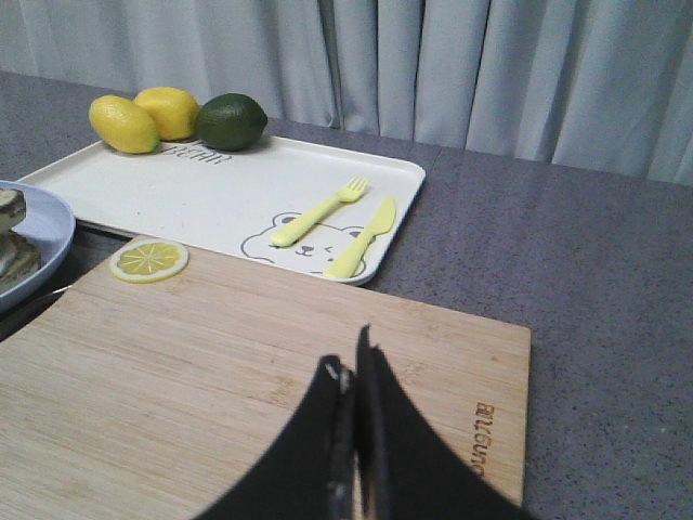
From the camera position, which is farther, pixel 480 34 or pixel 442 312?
pixel 480 34

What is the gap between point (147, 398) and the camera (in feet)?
1.036

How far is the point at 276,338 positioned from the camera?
36.2 cm

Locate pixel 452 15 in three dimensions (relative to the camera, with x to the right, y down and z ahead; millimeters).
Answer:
(118, -271, 621)

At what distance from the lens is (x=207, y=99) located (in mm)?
806

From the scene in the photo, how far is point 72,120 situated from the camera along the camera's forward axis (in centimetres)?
72.3

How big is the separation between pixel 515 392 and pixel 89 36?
0.803 meters

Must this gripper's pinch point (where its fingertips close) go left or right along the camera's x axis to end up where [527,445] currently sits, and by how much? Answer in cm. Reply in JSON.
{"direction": "right", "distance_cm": 10.5}

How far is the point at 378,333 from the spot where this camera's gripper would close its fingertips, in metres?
0.255

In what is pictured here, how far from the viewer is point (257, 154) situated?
0.652m

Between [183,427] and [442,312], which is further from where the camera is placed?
[442,312]

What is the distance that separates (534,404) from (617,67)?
1.433ft

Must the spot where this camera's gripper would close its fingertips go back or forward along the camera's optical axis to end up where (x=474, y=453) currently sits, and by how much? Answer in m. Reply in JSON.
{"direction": "forward", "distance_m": 0.176}

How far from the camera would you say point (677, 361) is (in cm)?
38.5

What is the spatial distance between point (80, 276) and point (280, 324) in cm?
17.7

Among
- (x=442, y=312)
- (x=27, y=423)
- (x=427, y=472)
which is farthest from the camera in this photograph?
(x=442, y=312)

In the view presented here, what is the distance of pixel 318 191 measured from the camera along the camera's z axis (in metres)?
0.575

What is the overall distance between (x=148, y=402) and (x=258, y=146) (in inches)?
16.54

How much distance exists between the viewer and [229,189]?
570 mm

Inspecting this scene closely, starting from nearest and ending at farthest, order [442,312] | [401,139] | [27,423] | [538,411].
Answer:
1. [27,423]
2. [538,411]
3. [442,312]
4. [401,139]

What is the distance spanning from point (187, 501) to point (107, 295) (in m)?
0.185

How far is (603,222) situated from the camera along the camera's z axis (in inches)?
21.80

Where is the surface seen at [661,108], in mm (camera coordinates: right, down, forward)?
(356, -160, 613)

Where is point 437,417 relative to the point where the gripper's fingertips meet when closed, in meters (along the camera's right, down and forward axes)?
(0.051, 0.067, 0.195)

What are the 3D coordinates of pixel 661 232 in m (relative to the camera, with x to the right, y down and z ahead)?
(0.315, -0.017, 0.544)

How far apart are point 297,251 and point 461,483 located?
0.409 metres
